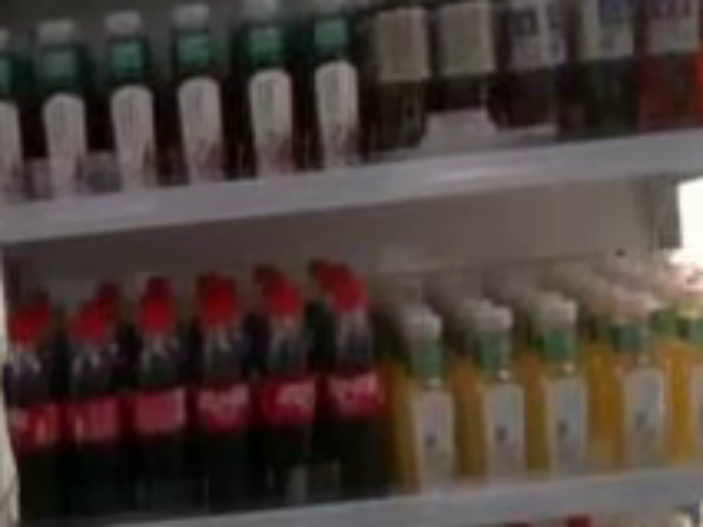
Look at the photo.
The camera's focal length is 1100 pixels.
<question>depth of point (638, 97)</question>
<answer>Roughly 4.2 ft.</answer>
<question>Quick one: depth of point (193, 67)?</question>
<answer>The camera is 4.0 ft from point (193, 67).</answer>
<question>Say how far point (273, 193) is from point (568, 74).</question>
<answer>Best guess: 1.1 ft.</answer>
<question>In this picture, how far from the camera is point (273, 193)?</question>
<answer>Around 3.9 ft.</answer>
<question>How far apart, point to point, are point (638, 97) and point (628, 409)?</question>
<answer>Approximately 1.1 ft.</answer>
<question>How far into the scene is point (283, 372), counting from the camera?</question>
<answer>Roughly 3.9 ft from the viewpoint.</answer>
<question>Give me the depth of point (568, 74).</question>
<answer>The camera is 4.2 ft from point (568, 74).</answer>
